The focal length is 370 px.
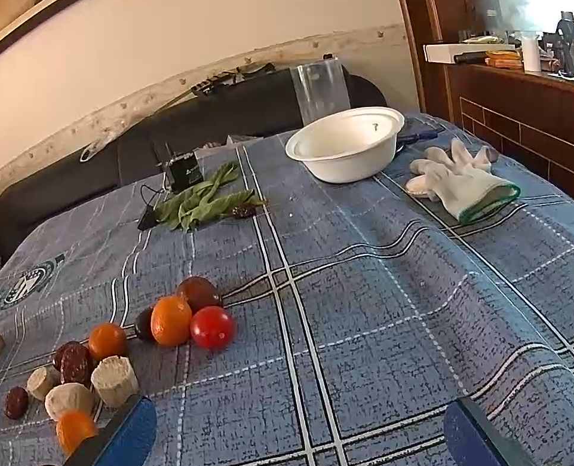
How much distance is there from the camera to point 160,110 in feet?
4.750

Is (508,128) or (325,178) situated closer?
(325,178)

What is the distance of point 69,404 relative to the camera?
19.1 centimetres

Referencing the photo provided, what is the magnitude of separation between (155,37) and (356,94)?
902 millimetres

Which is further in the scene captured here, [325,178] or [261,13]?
[261,13]

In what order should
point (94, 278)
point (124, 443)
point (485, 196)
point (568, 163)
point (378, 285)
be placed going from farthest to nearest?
point (568, 163), point (94, 278), point (485, 196), point (378, 285), point (124, 443)

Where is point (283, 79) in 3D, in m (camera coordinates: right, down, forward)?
(-0.017, -0.607, 1.353)

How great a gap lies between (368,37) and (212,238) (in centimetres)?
144.4

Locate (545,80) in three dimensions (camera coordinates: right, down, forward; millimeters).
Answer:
(467, -308, 518)

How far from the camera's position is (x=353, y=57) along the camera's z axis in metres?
1.466

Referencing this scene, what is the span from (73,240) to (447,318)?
0.591 m

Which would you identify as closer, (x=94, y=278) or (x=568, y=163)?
(x=94, y=278)

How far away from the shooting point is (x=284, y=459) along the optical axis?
0.493 ft

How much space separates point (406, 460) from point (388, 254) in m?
0.174

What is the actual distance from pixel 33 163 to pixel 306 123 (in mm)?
1654

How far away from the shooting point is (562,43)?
572mm

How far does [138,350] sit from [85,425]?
0.089 meters

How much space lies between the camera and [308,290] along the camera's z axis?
26.5 centimetres

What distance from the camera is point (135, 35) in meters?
1.372

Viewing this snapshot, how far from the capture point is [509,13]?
0.816m

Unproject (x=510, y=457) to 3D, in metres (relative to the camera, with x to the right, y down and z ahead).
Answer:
(0.053, 0.051, 0.063)

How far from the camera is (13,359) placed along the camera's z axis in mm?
291

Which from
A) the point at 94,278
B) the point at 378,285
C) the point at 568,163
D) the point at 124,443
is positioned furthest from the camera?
the point at 568,163
